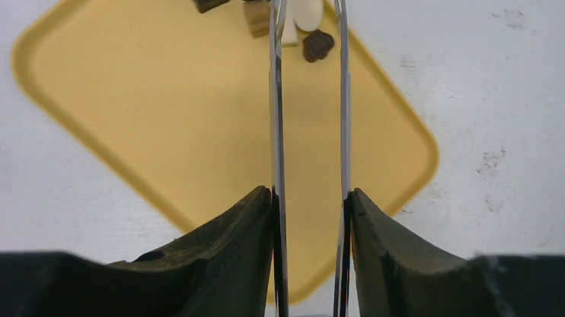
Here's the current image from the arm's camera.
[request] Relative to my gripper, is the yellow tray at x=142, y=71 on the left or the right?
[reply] Left.
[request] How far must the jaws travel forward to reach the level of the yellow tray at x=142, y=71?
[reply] About 13 centimeters.
